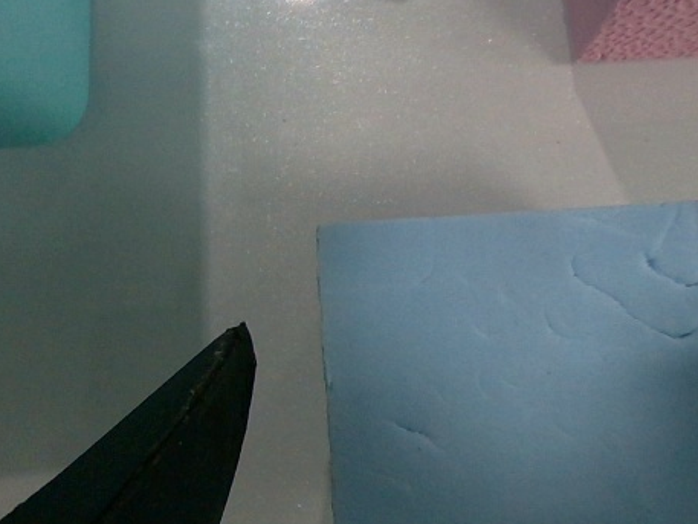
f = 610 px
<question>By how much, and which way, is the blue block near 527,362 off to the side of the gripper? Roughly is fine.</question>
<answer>Right by 5 millimeters</answer>
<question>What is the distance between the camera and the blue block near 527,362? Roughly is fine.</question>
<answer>About 89 millimeters</answer>
